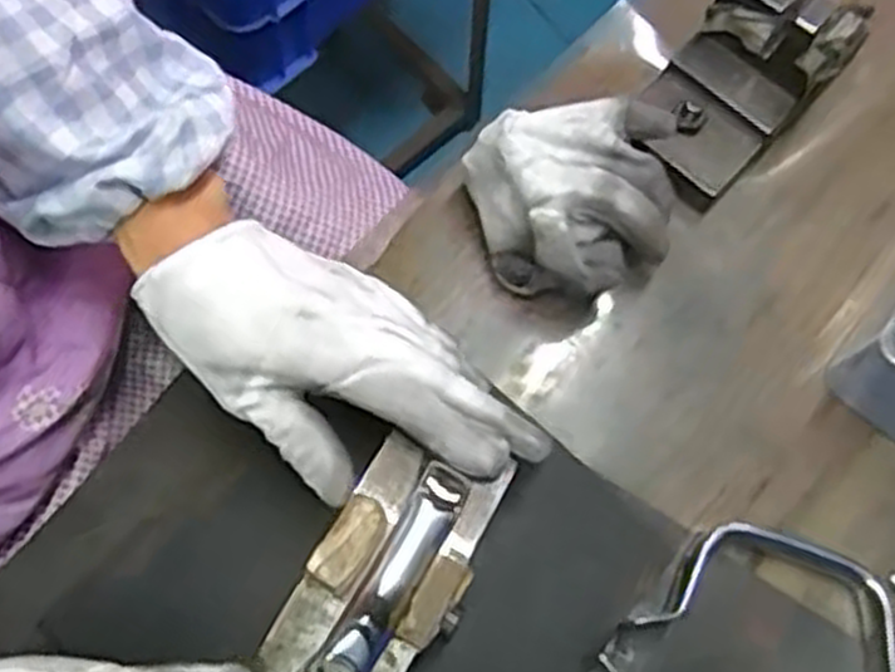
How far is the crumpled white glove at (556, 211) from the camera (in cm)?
45.9
